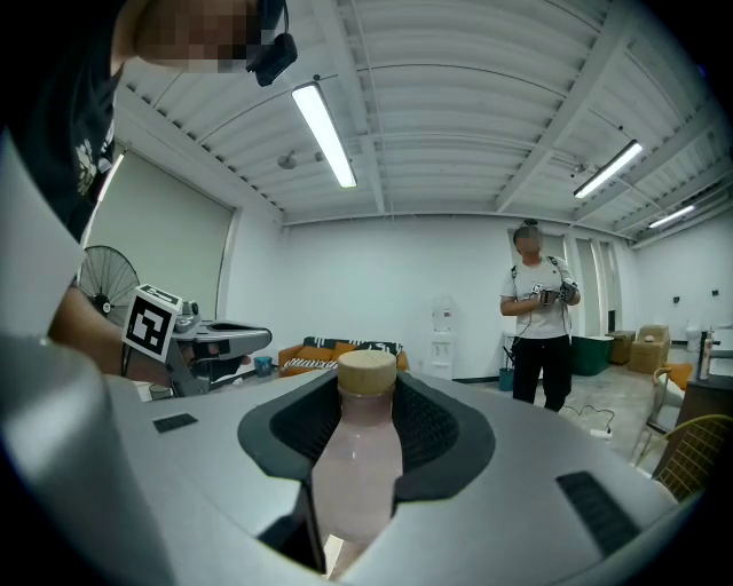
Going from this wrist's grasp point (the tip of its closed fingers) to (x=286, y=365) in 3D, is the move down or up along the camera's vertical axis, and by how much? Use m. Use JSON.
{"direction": "down", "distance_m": 1.023}

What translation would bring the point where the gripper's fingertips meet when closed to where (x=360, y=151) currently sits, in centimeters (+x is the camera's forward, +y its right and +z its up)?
(159.9, -6.1, 162.9)

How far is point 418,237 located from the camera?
106.21 inches

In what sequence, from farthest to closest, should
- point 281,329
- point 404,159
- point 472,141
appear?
point 281,329 → point 404,159 → point 472,141

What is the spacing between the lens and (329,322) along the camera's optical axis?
279.9 centimetres

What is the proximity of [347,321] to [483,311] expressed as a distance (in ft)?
7.004

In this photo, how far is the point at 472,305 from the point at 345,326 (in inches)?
79.11

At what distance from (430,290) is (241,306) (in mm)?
2882

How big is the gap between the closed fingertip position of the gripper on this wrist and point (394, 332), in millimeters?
2587

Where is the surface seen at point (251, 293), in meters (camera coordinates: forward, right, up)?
(2.502, -1.837, -0.085)

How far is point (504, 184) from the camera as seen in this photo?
6.276 feet

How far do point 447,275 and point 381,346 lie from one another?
1.457 metres

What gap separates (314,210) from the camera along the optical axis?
298.9 centimetres

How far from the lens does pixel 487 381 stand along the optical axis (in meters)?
2.166

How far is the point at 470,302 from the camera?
95.08 inches

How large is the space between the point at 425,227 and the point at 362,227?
106.2cm

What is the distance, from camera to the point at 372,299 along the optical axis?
106.61 inches

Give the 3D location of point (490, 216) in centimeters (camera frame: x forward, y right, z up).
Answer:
(249.8, 214.0, 122.9)

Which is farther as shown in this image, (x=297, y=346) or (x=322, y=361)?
(x=297, y=346)

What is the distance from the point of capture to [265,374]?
248.0cm

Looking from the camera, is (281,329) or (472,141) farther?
(281,329)

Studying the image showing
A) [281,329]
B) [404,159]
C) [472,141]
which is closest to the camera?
[472,141]

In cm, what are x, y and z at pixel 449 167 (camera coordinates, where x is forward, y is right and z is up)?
(182.3, 105.5, 152.9)

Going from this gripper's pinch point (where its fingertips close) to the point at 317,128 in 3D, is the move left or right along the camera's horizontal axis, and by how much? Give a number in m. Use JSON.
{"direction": "left", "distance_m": 0.377}

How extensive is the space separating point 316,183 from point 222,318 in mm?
2375

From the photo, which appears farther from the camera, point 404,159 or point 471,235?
point 471,235

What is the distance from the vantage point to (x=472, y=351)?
2307mm
